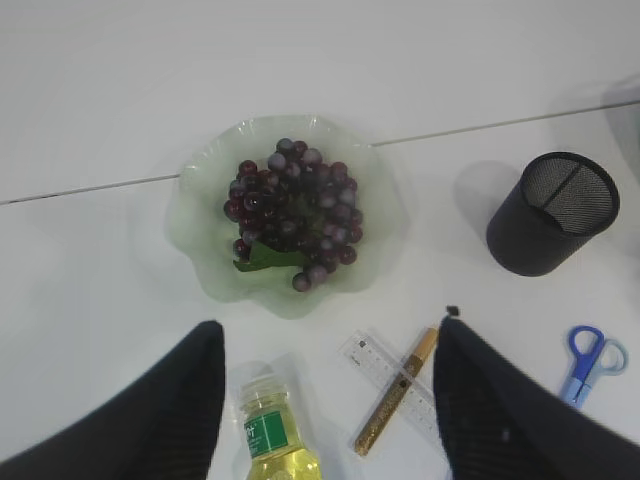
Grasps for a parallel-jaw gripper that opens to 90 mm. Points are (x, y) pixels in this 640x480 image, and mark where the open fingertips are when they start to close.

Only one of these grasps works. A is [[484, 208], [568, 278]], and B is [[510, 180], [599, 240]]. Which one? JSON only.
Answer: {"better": "B", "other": "slips"}

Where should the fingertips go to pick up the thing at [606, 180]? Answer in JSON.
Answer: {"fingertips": [[515, 176], [600, 239]]}

